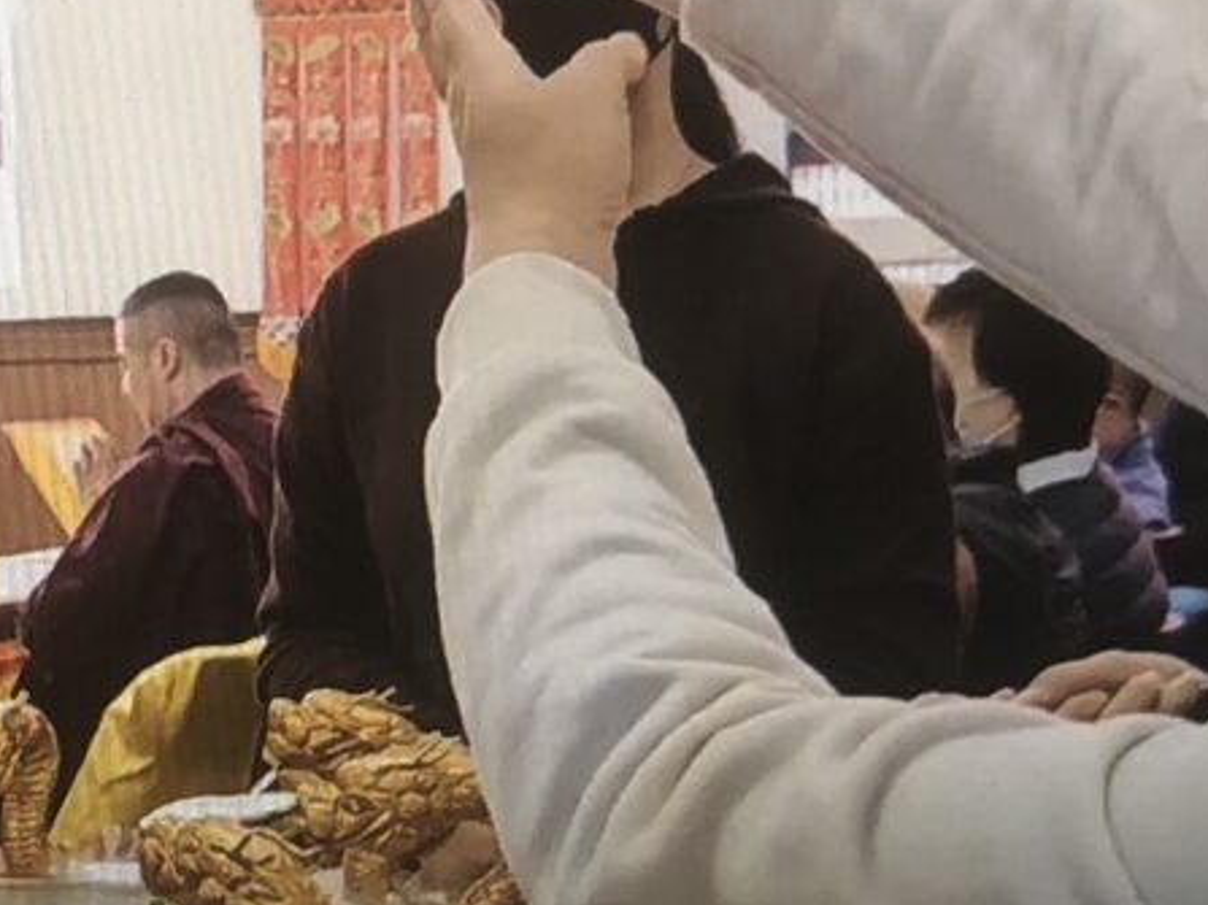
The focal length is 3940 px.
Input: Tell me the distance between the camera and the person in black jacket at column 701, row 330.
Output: 2.66 metres
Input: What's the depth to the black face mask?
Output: 2.59 metres
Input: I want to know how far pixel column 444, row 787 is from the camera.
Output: 2.57 metres
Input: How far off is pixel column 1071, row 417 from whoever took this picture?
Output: 2.75 metres
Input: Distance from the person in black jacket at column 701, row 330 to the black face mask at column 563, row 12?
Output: 0.24 metres
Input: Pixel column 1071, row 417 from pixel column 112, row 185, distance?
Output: 0.71 metres
